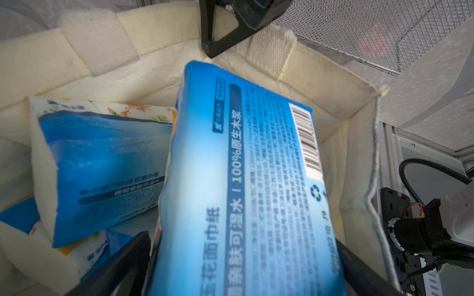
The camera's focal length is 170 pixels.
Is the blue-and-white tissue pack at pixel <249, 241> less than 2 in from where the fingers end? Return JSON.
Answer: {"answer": true}
